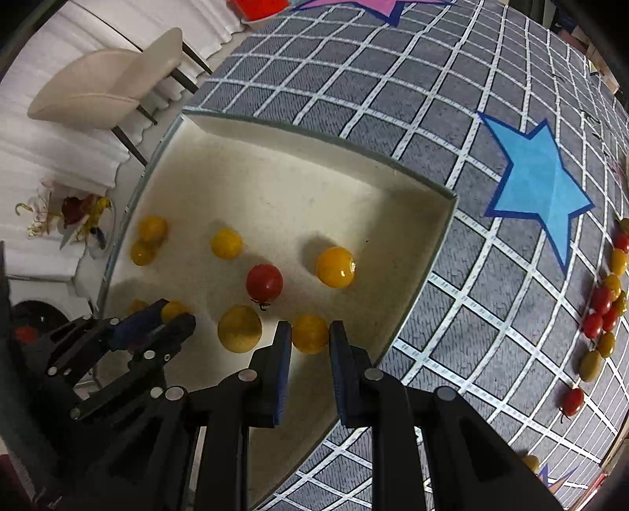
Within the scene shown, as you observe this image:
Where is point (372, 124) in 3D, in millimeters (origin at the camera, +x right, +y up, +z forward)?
(42, 97, 140)

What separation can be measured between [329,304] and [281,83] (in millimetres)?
185

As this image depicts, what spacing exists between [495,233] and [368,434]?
149mm

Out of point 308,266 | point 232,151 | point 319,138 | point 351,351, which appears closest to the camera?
point 351,351

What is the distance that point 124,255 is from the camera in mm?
164

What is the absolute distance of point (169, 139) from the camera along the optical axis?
152 mm

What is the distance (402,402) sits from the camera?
0.060 m

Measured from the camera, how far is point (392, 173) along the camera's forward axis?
0.363 feet

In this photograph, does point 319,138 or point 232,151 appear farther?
point 232,151

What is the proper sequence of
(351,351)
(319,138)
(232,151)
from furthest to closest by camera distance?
(232,151), (319,138), (351,351)

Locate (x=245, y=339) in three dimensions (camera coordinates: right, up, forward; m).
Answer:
(-0.036, -0.040, 0.127)

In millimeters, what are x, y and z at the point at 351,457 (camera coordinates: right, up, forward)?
(29, -130, 126)

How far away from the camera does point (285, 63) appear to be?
165 mm

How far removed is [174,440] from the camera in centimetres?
4.6

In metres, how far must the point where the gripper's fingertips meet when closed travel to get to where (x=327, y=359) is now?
0.020

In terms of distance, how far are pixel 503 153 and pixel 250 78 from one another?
224 millimetres

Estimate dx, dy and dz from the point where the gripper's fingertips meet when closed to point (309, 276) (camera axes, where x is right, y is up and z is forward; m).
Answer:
(-0.001, 0.031, 0.011)

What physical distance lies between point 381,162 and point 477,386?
143 millimetres

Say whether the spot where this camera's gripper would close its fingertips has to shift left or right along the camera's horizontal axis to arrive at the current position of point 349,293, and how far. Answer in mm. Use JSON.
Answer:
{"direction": "right", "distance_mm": 21}

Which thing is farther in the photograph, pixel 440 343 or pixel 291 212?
pixel 291 212

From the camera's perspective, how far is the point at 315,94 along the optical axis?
15.3cm

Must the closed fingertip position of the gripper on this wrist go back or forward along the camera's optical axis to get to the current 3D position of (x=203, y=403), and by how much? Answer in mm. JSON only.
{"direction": "back", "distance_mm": 65}

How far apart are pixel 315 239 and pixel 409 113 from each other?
0.113 m

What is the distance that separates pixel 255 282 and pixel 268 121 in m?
0.096

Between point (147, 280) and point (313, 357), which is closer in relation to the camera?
point (313, 357)

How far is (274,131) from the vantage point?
0.131 meters

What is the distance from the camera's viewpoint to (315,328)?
11.9 centimetres
